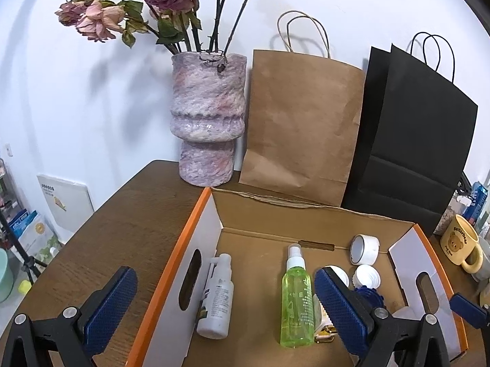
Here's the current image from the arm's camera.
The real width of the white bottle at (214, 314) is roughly 2.7 centimetres.
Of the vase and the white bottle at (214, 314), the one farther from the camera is the vase.
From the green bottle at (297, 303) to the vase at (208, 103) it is 28.3 centimetres.
